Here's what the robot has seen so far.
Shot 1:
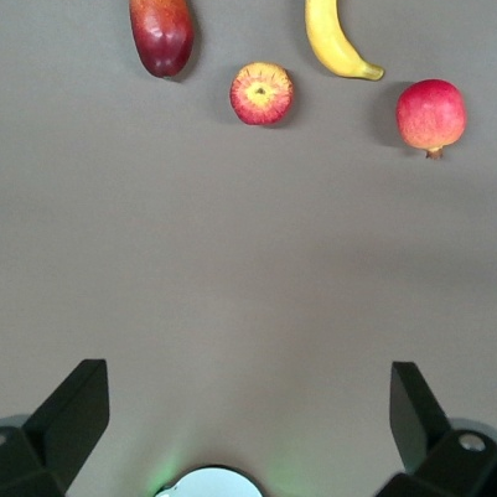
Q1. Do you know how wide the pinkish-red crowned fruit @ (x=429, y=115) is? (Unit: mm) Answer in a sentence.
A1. It measures about 77 millimeters.

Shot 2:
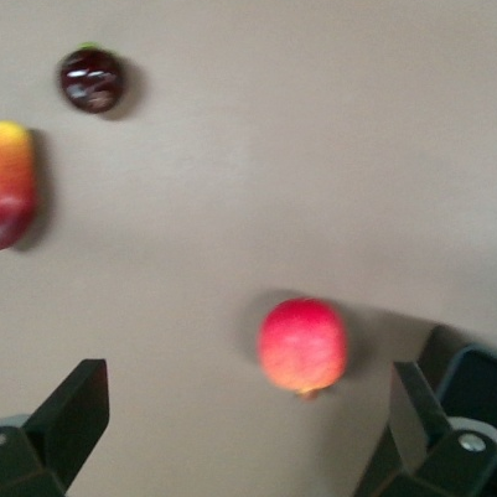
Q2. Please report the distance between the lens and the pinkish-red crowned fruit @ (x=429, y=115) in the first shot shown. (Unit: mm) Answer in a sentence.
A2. I'd say 507 millimeters.

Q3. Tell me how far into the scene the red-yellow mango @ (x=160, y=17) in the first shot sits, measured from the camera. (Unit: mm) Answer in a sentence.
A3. The depth is 519 millimeters.

